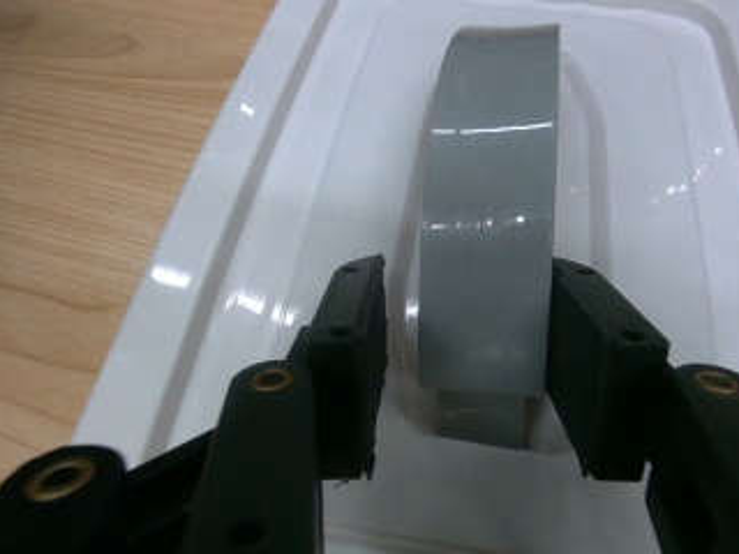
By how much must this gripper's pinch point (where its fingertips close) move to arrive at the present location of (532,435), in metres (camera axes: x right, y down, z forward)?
(0.019, 0.028, 0.000)

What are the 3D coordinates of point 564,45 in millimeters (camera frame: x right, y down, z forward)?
(70, -83, 174)

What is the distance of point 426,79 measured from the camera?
6.65 inches

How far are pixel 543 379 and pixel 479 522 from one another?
0.039 m

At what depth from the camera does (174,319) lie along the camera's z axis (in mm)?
131

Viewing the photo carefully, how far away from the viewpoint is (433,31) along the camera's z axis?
180 mm

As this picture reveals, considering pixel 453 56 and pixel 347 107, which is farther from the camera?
pixel 347 107

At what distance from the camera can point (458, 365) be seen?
3.43 inches

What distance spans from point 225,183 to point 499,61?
0.090 metres

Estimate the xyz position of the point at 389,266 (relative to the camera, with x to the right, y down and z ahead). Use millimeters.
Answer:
(6, -3, 133)

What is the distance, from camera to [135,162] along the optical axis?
0.521 ft

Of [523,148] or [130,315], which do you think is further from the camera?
[130,315]

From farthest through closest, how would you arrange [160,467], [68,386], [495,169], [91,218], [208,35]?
[208,35]
[91,218]
[68,386]
[495,169]
[160,467]

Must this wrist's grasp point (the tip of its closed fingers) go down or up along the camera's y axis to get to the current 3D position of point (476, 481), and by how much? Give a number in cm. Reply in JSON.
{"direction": "down", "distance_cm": 3.6}

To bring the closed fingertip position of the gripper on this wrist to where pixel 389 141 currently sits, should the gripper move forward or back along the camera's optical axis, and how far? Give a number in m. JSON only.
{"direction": "forward", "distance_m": 0.045}

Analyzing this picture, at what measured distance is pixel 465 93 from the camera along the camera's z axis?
0.295 feet

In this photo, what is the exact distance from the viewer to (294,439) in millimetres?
58

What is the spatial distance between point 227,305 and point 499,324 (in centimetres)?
7.6

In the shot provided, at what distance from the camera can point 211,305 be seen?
0.133 m

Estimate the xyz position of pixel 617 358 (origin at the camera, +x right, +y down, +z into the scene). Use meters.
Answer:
(0.035, 0.011, 0.067)

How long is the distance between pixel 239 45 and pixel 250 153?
5.3cm

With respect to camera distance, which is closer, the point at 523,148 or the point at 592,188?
the point at 523,148

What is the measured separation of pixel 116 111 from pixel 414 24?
10.7 cm

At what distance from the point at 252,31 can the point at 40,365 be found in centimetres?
13.1

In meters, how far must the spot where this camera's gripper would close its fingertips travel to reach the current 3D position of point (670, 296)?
0.062

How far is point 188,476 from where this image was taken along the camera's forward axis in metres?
0.065

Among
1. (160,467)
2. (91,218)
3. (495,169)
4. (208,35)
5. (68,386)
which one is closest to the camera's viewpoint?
(160,467)
